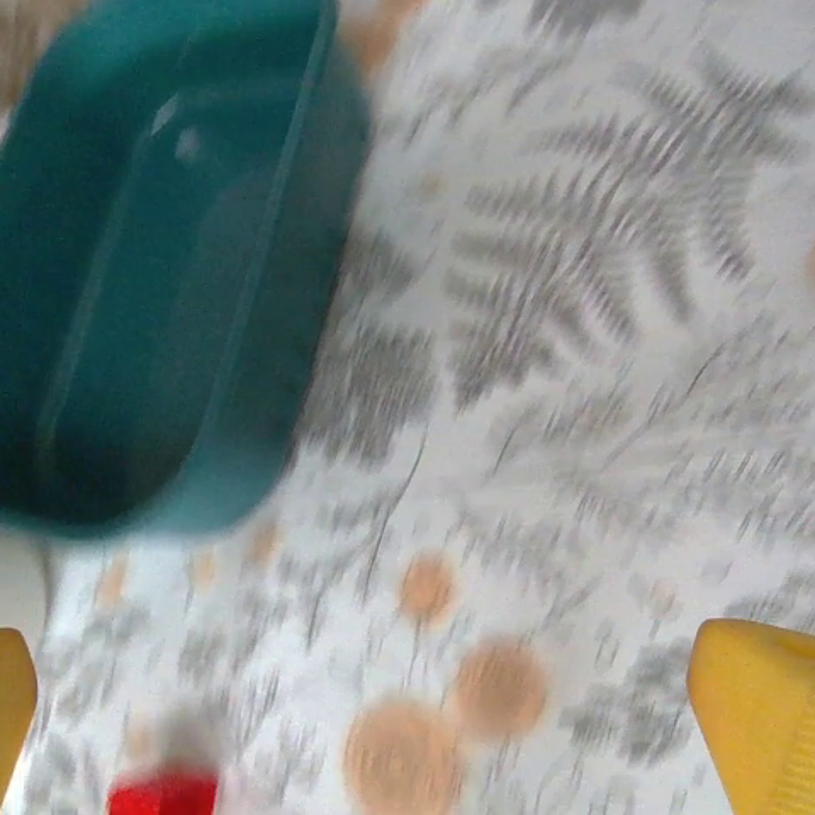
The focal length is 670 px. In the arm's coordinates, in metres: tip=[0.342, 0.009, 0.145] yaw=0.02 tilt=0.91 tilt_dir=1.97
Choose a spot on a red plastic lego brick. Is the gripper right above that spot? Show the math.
Red plastic lego brick: at (177, 790)
Where the gripper would land: (543, 665)
Offset right in the image: about -0.122 m
Offset up in the image: about -0.037 m
Image right, in the arm's axes = (cos(yaw), sin(yaw)) = (cos(0.02), sin(0.02)) = (1.000, 0.020)
Image up, in the arm's axes = (-sin(yaw), cos(yaw)) = (-0.020, 1.000)
Move = offset right * image right + offset up * image up = -0.122 * (1.000, 0.020) + (-0.037) * (-0.020, 1.000) = (-0.121, -0.039) m
Goal = tip + move = (0.342, 0.009) + (-0.121, -0.039) = (0.221, -0.030) m
Distance to move = sqrt((-0.121)^2 + (-0.039)^2) = 0.127 m
Lined up (within 0.02 m)? 0.127 >= 0.02, so no
